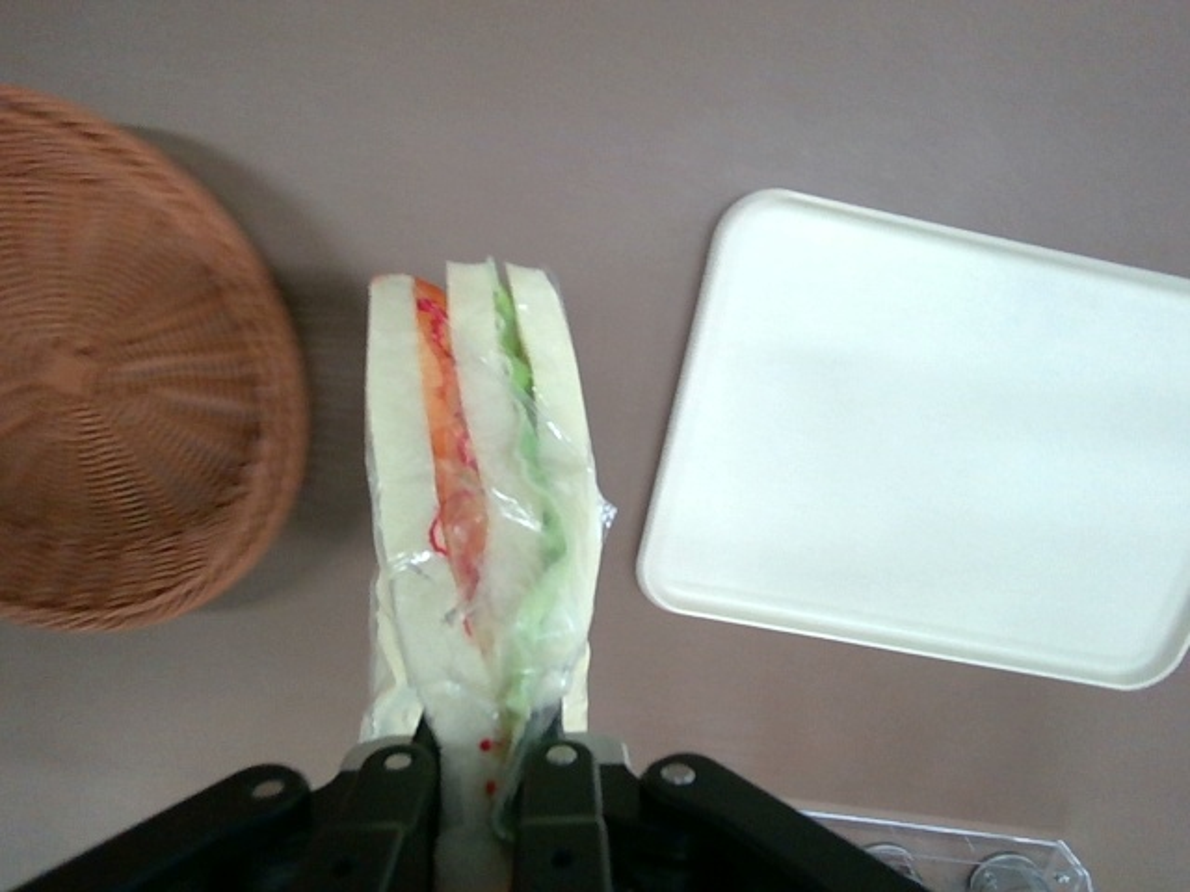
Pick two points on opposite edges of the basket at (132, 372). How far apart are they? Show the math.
Physical span ~ 26.1 cm
Edge pixels: (154, 147), (154, 621)
Span in pixels = 621 - 147 = 474 px
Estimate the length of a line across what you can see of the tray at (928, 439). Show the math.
Physical span ~ 27.4 cm
Edge pixels: (905, 651), (977, 235)
Span in pixels = sqrt((977 - 905)**2 + (651 - 235)**2) = 422 px
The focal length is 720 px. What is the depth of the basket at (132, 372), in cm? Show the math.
Distance from the camera = focal length * physical span / span in pixels = 720 * 26.1 / 474 = 39.6 cm
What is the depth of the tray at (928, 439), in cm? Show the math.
Distance from the camera = focal length * physical span / span in pixels = 720 * 27.4 / 422 = 46.7 cm
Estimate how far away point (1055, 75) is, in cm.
39.2
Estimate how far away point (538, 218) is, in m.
0.41
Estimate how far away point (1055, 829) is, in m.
0.54
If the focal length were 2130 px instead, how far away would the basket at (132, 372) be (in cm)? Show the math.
Distance from the camera = focal length * physical span / span in pixels = 2130 * 26.1 / 474 = 117.3 cm
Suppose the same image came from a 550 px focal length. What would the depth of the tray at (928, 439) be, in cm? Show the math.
Distance from the camera = focal length * physical span / span in pixels = 550 * 27.4 / 422 = 35.7 cm
